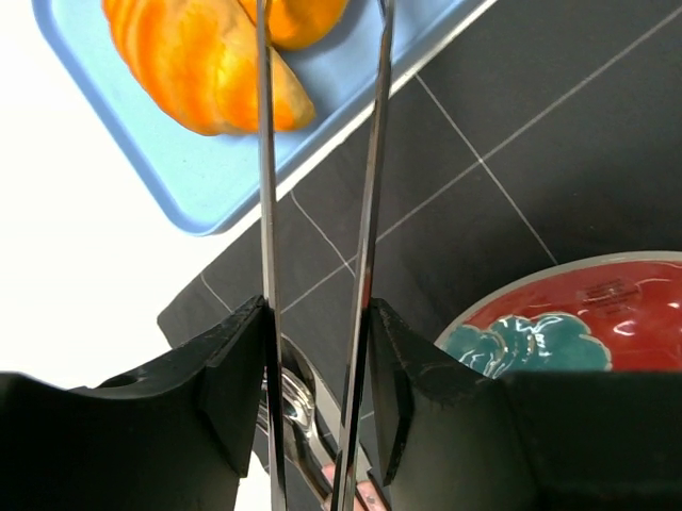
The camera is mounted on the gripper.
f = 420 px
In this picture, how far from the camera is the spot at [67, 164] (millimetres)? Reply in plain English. The camera sees the spot at [67, 164] at a depth of 346 millimetres.
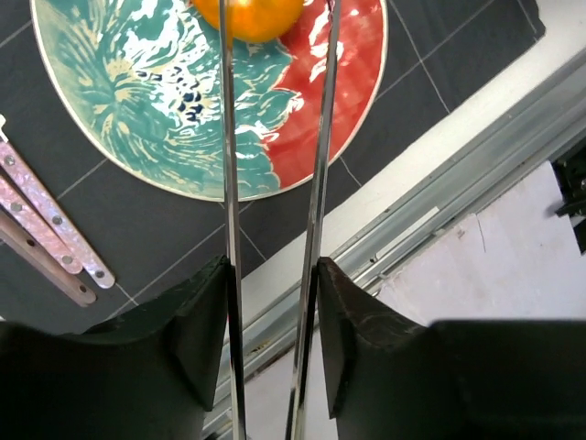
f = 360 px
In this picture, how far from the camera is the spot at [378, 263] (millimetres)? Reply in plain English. The camera sees the spot at [378, 263] at a depth of 322 millimetres.
